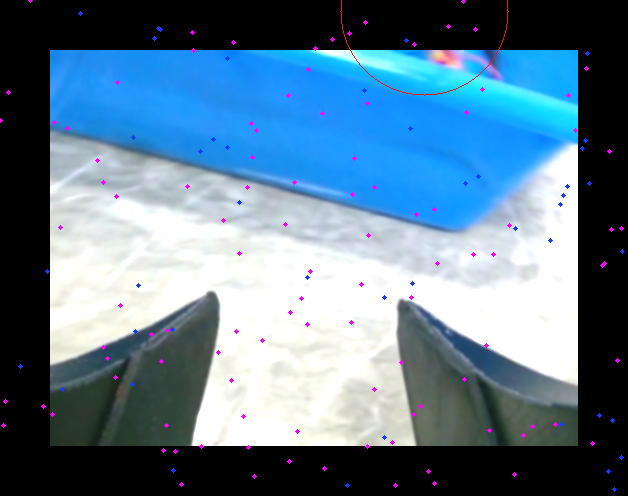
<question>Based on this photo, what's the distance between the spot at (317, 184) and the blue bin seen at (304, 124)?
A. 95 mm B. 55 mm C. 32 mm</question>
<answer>B. 55 mm</answer>
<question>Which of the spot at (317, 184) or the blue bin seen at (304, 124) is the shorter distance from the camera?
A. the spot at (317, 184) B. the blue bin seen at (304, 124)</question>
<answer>B. the blue bin seen at (304, 124)</answer>
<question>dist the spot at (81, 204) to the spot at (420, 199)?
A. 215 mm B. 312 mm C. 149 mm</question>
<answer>A. 215 mm</answer>
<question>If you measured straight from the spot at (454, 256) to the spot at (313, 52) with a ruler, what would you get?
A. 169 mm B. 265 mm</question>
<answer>A. 169 mm</answer>
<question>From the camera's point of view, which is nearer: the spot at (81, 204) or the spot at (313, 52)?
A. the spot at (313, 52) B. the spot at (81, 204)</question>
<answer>A. the spot at (313, 52)</answer>
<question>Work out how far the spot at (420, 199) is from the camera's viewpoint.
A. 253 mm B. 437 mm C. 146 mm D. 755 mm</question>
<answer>A. 253 mm</answer>
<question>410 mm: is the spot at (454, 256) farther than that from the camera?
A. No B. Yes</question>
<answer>A. No</answer>
